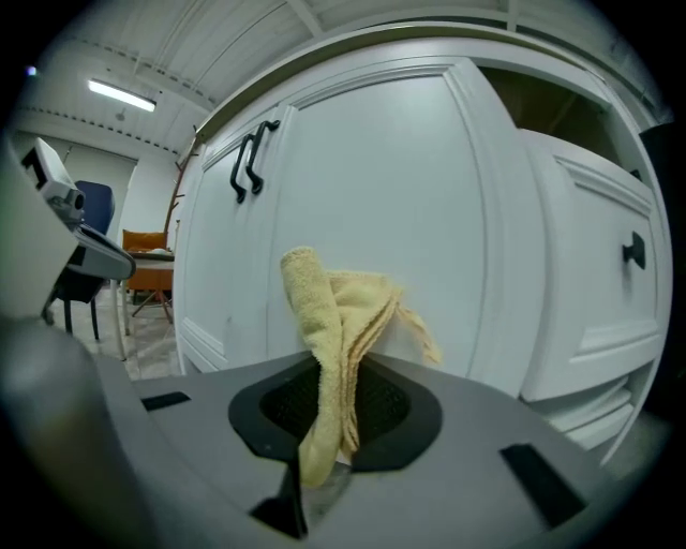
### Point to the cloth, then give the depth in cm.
(326, 334), 9 centimeters

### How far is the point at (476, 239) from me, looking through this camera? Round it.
9 centimeters.

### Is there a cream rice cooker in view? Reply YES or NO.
NO.

